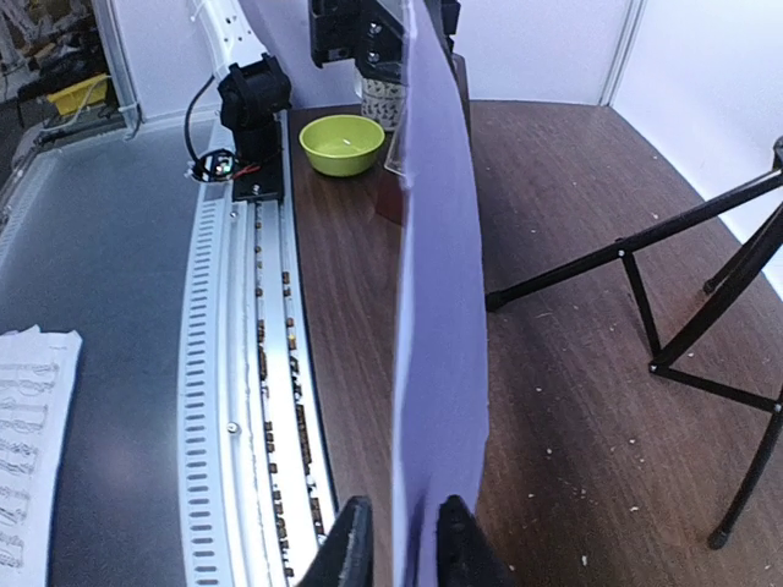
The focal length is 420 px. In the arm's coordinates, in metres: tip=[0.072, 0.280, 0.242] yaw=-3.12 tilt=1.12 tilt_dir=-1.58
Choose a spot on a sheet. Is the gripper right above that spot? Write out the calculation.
Sheet: at (53, 355)
Where the gripper would land: (384, 561)
Error right in the picture ≈ -0.360 m
Error up in the picture ≈ 0.149 m
Picture right, in the arm's axes = (cos(yaw), sin(yaw)) = (cos(-3.12), sin(-3.12)) = (-1.000, -0.022)
Picture up, in the arm's axes = (-sin(yaw), cos(yaw)) = (0.022, -1.000)
Move = error right · picture right + error up · picture up = -0.360 · (-1.000, -0.022) + 0.149 · (0.022, -1.000) = (0.363, -0.141) m
Goal = tip + move = (0.072, 0.280) + (0.363, -0.141) = (0.435, 0.139) m
Length of the move = √(0.363² + (-0.141)²) = 0.389 m
Lined up (within 0.02 m)? 0.389 ≥ 0.02, so no
